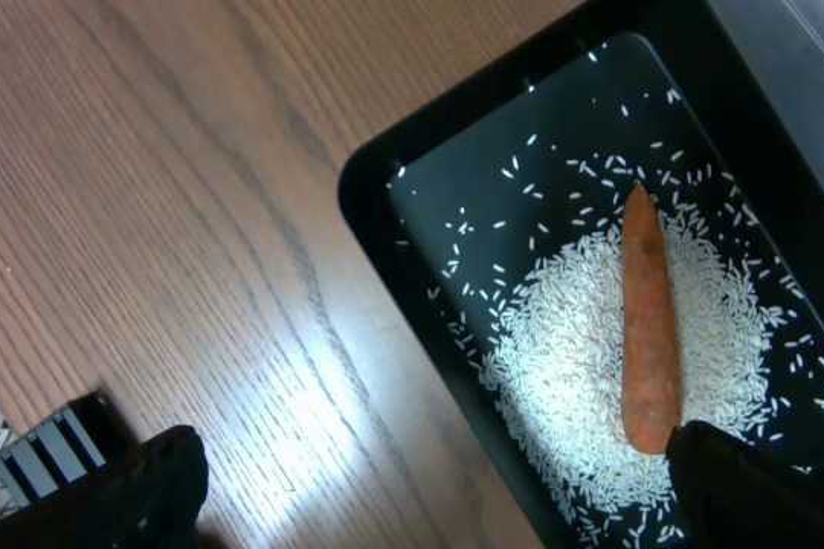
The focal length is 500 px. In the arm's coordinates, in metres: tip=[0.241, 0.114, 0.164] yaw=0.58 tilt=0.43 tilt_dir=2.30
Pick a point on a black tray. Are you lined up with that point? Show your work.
Black tray: at (524, 99)
Where the gripper would land: (452, 329)
Error right in the image ≈ 0.036 m
Error up in the image ≈ 0.120 m
Image right, in the arm's axes = (cos(yaw), sin(yaw)) = (cos(0.58), sin(0.58)) = (0.836, 0.548)
Image up, in the arm's axes = (-sin(yaw), cos(yaw)) = (-0.548, 0.836)
Move = error right * image right + error up * image up = 0.036 * (0.836, 0.548) + 0.120 * (-0.548, 0.836) = (-0.036, 0.120) m
Goal = tip + move = (0.241, 0.114) + (-0.036, 0.120) = (0.205, 0.234) m
Length of the move = sqrt((-0.036)^2 + 0.120^2) = 0.125 m
Lined up (within 0.02 m)? 0.125 >= 0.02, so no
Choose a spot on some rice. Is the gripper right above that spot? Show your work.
Rice: at (554, 365)
Where the gripper would land: (452, 329)
Error right in the image ≈ 0.054 m
Error up in the image ≈ -0.018 m
Image right, in the arm's axes = (cos(yaw), sin(yaw)) = (cos(0.58), sin(0.58)) = (0.836, 0.548)
Image up, in the arm's axes = (-sin(yaw), cos(yaw)) = (-0.548, 0.836)
Move = error right * image right + error up * image up = 0.054 * (0.836, 0.548) + (-0.018) * (-0.548, 0.836) = (0.055, 0.015) m
Goal = tip + move = (0.241, 0.114) + (0.055, 0.015) = (0.296, 0.129) m
Length of the move = sqrt(0.055^2 + 0.015^2) = 0.057 m
Lined up (within 0.02 m)? 0.057 >= 0.02, so no
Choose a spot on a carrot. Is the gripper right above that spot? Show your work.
Carrot: at (652, 363)
Where the gripper would land: (452, 329)
Error right in the image ≈ 0.095 m
Error up in the image ≈ -0.011 m
Image right, in the arm's axes = (cos(yaw), sin(yaw)) = (cos(0.58), sin(0.58)) = (0.836, 0.548)
Image up, in the arm's axes = (-sin(yaw), cos(yaw)) = (-0.548, 0.836)
Move = error right * image right + error up * image up = 0.095 * (0.836, 0.548) + (-0.011) * (-0.548, 0.836) = (0.085, 0.043) m
Goal = tip + move = (0.241, 0.114) + (0.085, 0.043) = (0.326, 0.157) m
Length of the move = sqrt(0.085^2 + 0.043^2) = 0.095 m
Lined up (within 0.02 m)? 0.095 >= 0.02, so no
